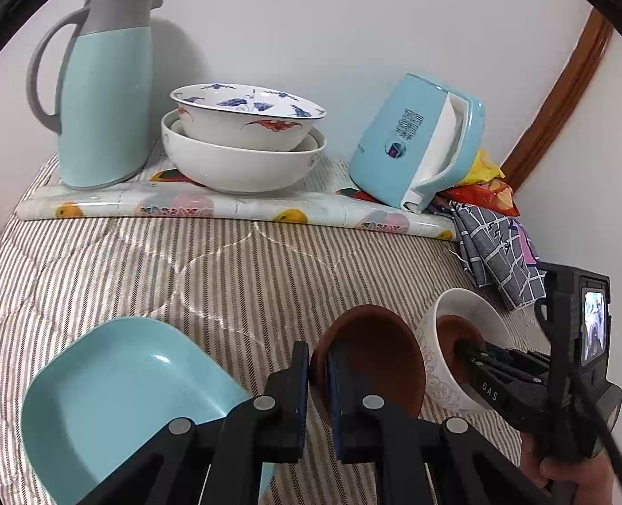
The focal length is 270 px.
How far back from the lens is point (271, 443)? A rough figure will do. Approximately 2 inches
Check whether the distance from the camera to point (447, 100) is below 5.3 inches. Nope
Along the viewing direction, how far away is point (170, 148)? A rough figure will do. Approximately 9 inches
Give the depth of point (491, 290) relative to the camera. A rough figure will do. Approximately 15 inches
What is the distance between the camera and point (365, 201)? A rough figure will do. Approximately 14 inches
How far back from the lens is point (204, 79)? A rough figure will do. Approximately 12 inches
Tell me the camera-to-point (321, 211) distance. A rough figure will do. Approximately 12 inches
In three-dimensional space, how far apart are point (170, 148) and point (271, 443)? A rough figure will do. Approximately 10 inches
